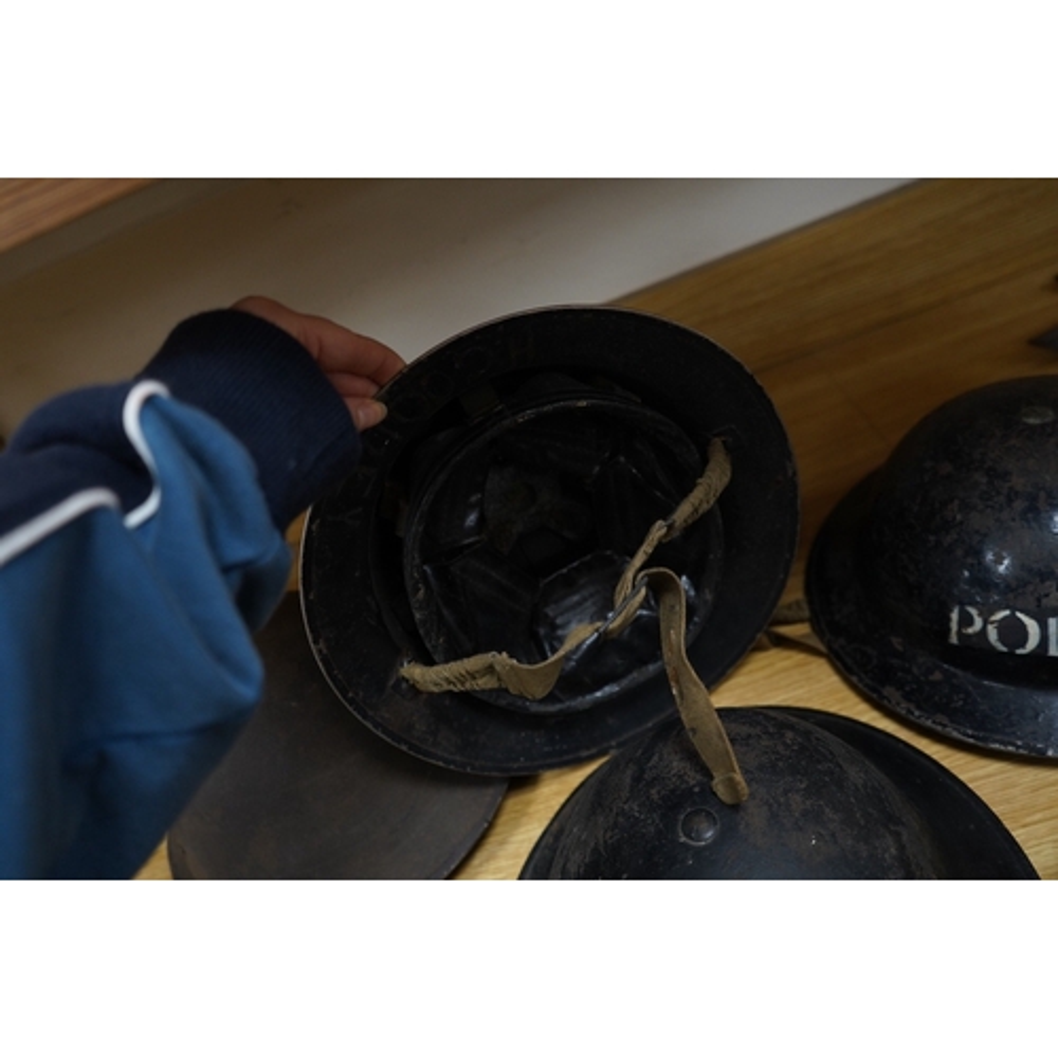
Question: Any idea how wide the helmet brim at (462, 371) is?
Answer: 306 millimeters

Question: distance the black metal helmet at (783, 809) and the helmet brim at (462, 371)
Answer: 295 millimeters

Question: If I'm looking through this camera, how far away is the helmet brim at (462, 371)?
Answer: 891 millimeters

